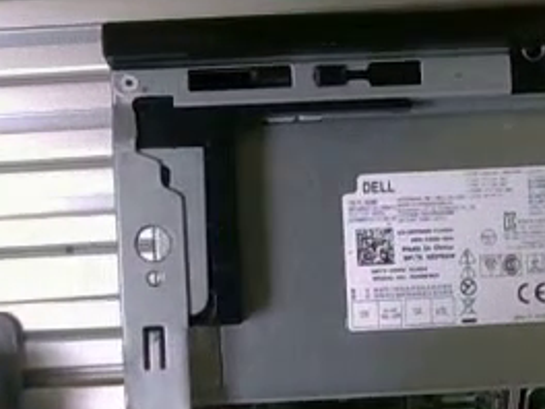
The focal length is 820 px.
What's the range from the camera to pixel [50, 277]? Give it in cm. Close to 37.0 cm.
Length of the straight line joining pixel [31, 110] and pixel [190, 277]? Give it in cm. Looks like 20.0 cm.
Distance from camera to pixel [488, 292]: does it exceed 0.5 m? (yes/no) No
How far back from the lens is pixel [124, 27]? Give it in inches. Approximately 8.4 in.
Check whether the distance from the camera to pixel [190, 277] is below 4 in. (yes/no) No
